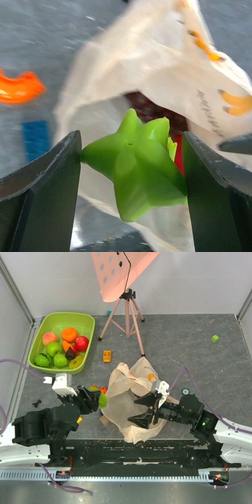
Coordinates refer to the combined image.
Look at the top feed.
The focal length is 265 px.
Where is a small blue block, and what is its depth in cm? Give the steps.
Location: (35, 138)
Edge pixels: (23, 142), (49, 139)
Size in the image = sqrt((49 - 23)**2 + (142 - 139)**2) = 26 px
Actual size ~ 3.3 cm
Depth = focal length * actual size / size in the image = 265 * 3.3 / 26 = 33.6 cm
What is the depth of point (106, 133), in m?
0.40
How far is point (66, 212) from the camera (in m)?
0.10
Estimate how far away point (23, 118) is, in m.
0.35
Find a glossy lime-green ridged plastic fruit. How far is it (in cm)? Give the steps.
Location: (143, 173)
Edge pixels: (119, 125), (148, 211)
Size in the image = sqrt((148 - 119)**2 + (211 - 125)**2) = 91 px
Actual size ~ 4.7 cm
Depth = focal length * actual size / size in the image = 265 * 4.7 / 91 = 13.7 cm
